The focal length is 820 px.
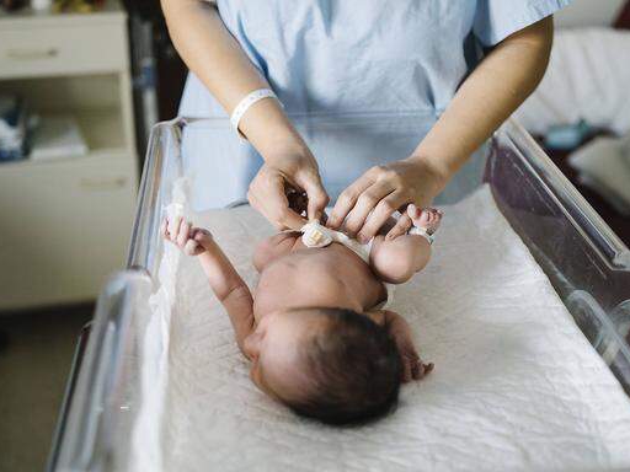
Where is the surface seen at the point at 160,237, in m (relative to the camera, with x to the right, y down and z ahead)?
(-0.19, 0.00, 1.00)

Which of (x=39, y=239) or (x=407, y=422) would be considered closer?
(x=407, y=422)

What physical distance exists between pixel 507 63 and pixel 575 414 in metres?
0.49

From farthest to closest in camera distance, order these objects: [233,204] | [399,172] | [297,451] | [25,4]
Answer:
[25,4] > [233,204] > [399,172] > [297,451]

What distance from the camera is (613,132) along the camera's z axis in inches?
94.0

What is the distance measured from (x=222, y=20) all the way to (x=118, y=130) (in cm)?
112

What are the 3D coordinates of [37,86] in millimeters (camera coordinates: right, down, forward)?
(-746, -402, 2211)

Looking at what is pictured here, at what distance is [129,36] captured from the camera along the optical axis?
2.13 metres

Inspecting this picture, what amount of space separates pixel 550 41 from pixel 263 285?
524mm

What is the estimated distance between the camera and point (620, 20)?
102 inches

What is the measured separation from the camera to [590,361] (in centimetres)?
91

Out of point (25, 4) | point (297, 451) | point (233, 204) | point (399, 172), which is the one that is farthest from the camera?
point (25, 4)

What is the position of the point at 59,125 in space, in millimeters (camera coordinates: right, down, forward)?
(-654, -282, 2108)

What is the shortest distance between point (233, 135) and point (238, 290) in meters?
0.28

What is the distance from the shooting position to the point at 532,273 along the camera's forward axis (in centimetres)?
108

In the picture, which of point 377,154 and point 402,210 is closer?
point 402,210

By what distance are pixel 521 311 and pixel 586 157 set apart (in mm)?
1214

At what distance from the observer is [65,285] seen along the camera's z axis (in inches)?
84.3

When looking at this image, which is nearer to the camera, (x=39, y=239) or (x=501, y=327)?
(x=501, y=327)

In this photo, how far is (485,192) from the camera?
128cm

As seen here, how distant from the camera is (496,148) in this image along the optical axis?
130 cm

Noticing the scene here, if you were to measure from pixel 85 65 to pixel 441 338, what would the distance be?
1.25 m

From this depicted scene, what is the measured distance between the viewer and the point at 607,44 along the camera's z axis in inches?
94.8
